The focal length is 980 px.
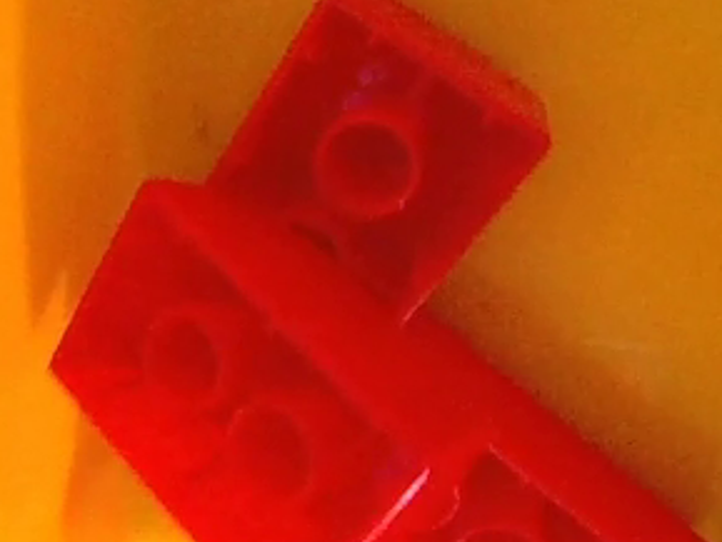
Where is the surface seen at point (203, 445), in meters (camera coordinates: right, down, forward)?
(-0.019, 0.021, 0.114)

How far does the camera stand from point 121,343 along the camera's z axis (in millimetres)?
119

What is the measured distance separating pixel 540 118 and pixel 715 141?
0.105ft

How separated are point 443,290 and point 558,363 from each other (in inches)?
0.83

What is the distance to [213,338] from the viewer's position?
0.11 metres

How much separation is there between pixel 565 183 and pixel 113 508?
9.2 cm

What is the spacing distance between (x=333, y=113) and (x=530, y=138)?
0.02 m

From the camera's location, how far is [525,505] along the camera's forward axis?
0.13 metres

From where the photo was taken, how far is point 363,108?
0.373 feet

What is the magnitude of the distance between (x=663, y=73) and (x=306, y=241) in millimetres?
53

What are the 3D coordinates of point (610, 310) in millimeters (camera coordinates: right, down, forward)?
(36, 6, 151)

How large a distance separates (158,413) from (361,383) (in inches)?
1.07

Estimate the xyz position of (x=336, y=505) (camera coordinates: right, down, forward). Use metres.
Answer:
(-0.003, 0.026, 0.107)

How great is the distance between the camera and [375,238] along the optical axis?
4.79 inches

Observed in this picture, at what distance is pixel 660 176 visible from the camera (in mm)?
141

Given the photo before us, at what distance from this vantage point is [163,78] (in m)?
0.14

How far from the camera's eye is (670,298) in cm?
14.8

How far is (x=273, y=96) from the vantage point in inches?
4.64
